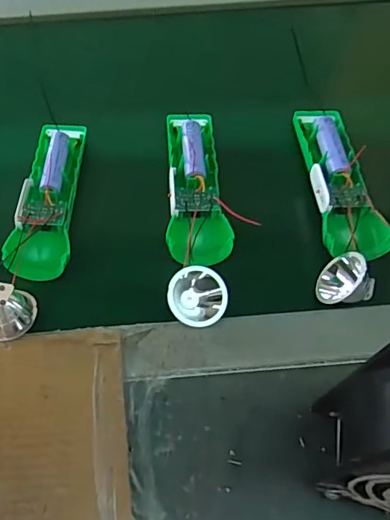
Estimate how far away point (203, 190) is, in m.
0.40
